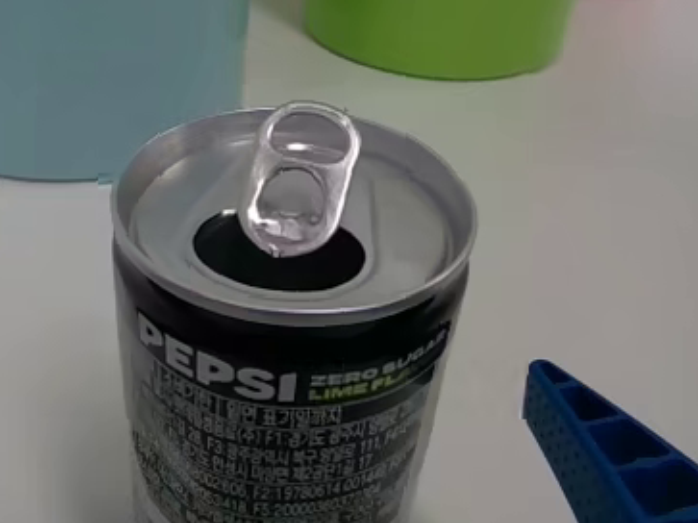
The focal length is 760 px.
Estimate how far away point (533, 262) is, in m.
0.26
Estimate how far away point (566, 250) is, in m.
0.26
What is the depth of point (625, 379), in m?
0.21
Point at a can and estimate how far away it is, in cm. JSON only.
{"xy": [285, 329], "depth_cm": 9.1}
